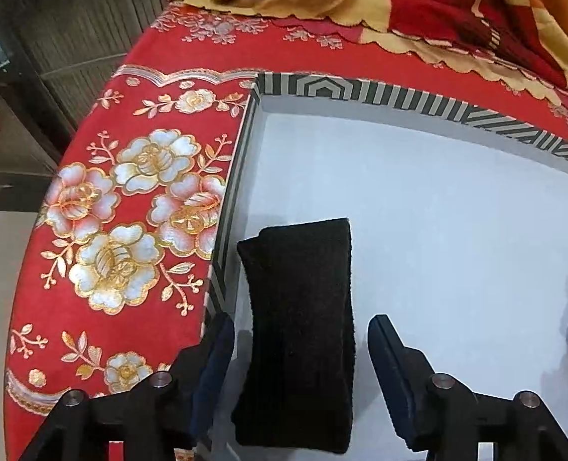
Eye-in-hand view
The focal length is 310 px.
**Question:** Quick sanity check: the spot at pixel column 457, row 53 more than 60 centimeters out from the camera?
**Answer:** no

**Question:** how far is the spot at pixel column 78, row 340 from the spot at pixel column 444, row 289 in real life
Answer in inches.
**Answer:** ~8.5 inches

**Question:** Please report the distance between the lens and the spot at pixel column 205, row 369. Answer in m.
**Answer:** ~0.085 meters

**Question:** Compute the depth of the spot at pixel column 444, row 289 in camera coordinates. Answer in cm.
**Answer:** ~15.7 centimeters

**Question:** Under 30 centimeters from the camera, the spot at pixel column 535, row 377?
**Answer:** yes

